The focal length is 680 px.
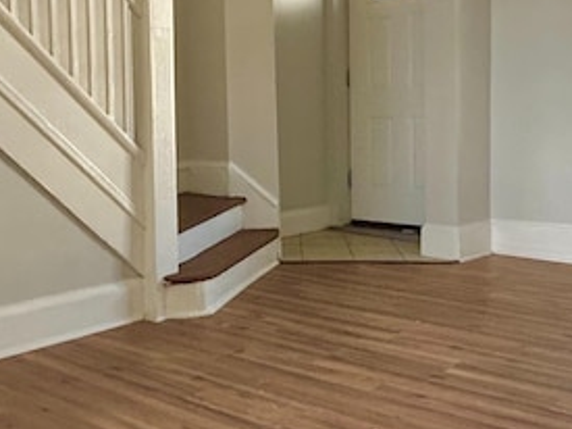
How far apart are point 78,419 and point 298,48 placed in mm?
3229

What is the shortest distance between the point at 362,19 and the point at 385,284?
2.19 m

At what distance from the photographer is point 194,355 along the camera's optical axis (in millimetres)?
2945

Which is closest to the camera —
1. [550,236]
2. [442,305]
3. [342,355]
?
[342,355]

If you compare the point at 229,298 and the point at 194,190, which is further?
the point at 194,190

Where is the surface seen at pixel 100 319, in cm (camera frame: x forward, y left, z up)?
(333, 80, -44)

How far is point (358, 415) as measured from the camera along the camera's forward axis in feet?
7.60

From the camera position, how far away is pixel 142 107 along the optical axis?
10.7ft

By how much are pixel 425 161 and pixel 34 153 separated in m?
2.50

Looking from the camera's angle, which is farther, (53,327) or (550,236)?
(550,236)

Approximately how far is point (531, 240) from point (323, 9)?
234cm

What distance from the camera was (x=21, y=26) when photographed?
2830 millimetres

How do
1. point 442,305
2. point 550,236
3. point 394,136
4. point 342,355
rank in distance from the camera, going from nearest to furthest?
point 342,355, point 442,305, point 550,236, point 394,136

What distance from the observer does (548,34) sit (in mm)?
3939

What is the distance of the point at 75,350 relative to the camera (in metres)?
3.09

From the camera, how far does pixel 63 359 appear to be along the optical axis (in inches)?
118

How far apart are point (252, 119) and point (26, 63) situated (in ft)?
5.39

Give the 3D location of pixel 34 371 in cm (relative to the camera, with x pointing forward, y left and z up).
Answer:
(290, 92, -57)

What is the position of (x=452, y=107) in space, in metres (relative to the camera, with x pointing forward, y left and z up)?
(4.10, -1.03, 0.66)

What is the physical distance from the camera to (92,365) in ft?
9.57

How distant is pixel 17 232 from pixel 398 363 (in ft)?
5.36

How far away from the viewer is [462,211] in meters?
4.22

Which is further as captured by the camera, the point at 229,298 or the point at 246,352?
the point at 229,298
